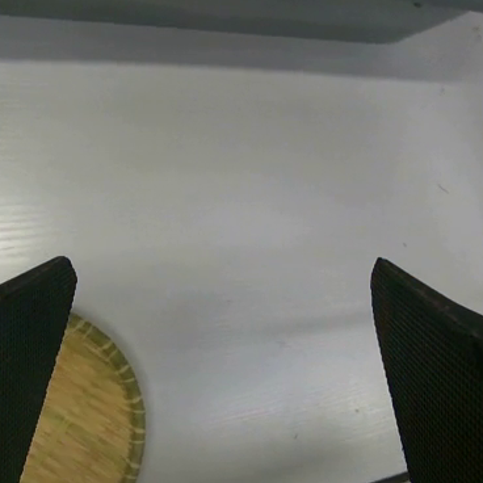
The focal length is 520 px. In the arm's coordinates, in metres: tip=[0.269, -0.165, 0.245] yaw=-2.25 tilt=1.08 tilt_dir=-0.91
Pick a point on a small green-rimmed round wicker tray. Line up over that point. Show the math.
Small green-rimmed round wicker tray: pixel (87, 448)
Where the gripper would land: (98, 278)
Gap right in the picture ≈ -0.005 m
Gap up in the picture ≈ -0.110 m
Picture right, in the arm's axes = (cos(yaw), sin(yaw)) = (cos(-2.25), sin(-2.25)) = (-0.628, -0.778)
Picture up, in the arm's axes = (-sin(yaw), cos(yaw)) = (0.778, -0.628)
Move = gap right · picture right + gap up · picture up = -0.005 · (-0.628, -0.778) + (-0.110) · (0.778, -0.628) = (-0.082, 0.073) m
Goal = tip + move = (0.269, -0.165) + (-0.082, 0.073) = (0.187, -0.092) m
Length of the move = √((-0.082)² + 0.073²) = 0.110 m
Lined up already (within 0.02 m)? 0.110 ≥ 0.02, so no
